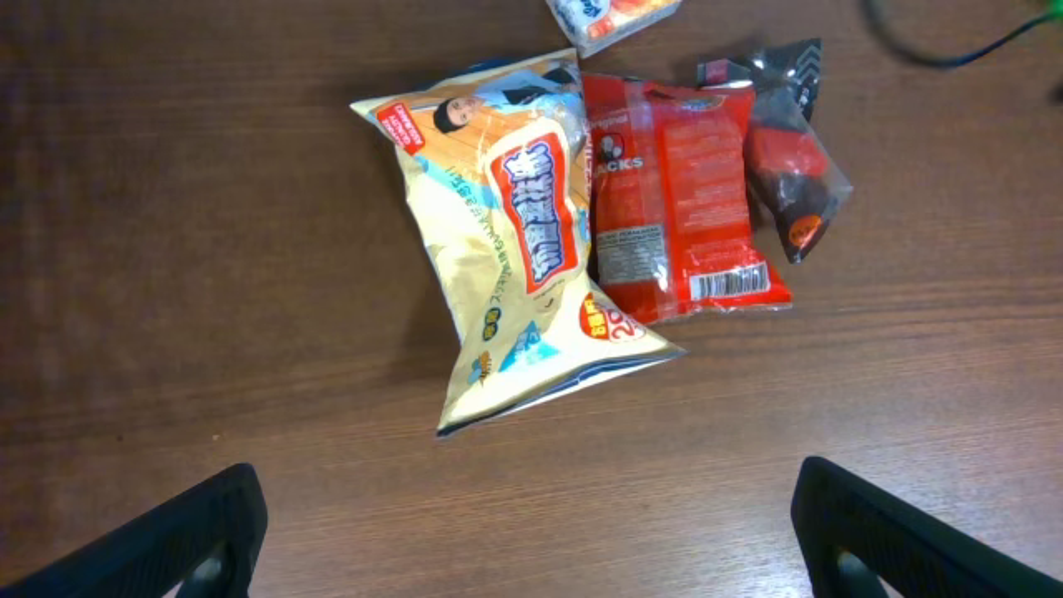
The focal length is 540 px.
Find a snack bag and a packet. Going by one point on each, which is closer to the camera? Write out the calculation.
Snack bag: at (489, 132), depth ≈ 28.4 cm
Packet: at (799, 181), depth ≈ 32.9 cm
Depths: 28.4 < 32.9
Closer: snack bag
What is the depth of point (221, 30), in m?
0.33
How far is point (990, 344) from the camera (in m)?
0.36
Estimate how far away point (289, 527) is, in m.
0.31
